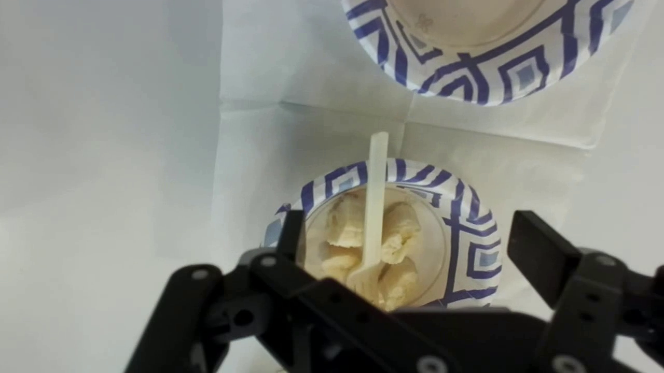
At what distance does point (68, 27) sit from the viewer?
0.202m

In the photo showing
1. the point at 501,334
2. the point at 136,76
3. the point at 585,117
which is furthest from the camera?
the point at 585,117

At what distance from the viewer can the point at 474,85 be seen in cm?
19.7

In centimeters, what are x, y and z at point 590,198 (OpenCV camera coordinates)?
(18.0, 0.7, 26.8)

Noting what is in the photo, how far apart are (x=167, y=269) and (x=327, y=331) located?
0.699ft

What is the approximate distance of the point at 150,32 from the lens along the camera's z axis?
20.6 centimetres

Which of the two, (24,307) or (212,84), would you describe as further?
(24,307)

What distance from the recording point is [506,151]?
249 millimetres

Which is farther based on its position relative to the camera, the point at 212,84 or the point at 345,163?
the point at 345,163

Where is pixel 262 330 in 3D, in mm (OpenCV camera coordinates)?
(-22, 43, 116)

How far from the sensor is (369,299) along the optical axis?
0.859 feet

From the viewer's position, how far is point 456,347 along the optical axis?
84 mm

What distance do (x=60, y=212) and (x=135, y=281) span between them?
0.065 metres

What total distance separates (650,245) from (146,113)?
0.365 meters

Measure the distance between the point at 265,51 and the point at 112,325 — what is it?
225 millimetres

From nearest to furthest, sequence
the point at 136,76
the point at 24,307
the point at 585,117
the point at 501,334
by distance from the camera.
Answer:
the point at 501,334, the point at 136,76, the point at 585,117, the point at 24,307

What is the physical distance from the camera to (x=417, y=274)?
0.265m

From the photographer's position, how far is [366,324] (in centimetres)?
8.3

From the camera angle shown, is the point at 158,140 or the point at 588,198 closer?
the point at 158,140

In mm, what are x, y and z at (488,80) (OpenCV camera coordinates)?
(80, -57, 199)

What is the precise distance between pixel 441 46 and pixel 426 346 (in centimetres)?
18.6

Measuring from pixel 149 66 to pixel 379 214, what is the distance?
6.11 inches

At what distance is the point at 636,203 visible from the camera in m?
0.273
